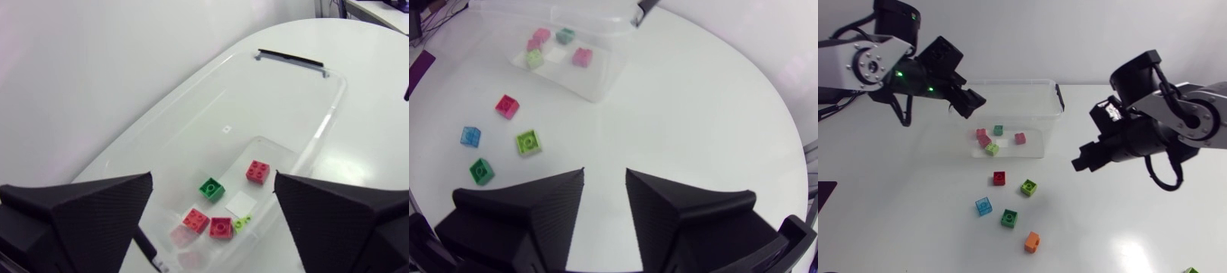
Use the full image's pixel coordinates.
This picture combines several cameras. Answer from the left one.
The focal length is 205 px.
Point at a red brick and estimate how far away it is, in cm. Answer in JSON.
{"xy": [259, 170], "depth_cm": 33.4}
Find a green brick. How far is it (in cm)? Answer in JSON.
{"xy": [212, 189], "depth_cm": 33.3}
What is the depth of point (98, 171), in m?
0.480
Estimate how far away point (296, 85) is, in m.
0.279
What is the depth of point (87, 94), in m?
0.463
